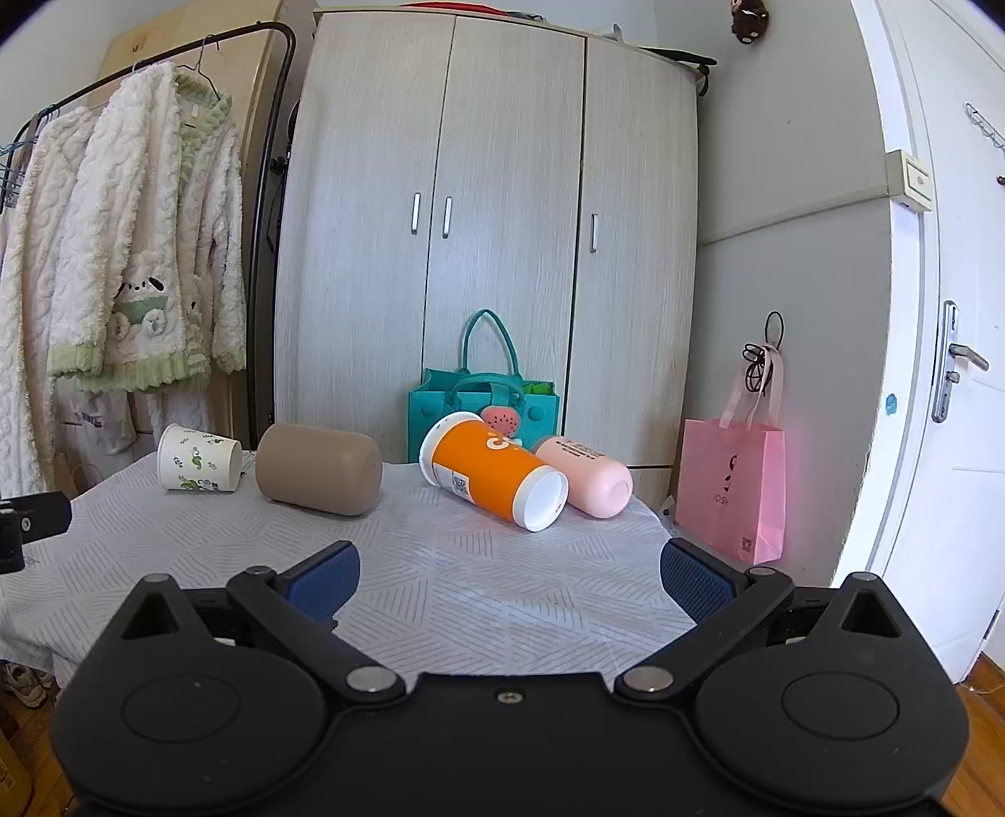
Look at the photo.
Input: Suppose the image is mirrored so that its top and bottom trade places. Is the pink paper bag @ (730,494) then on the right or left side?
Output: right
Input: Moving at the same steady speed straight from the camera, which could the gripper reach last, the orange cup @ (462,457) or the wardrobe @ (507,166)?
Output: the wardrobe
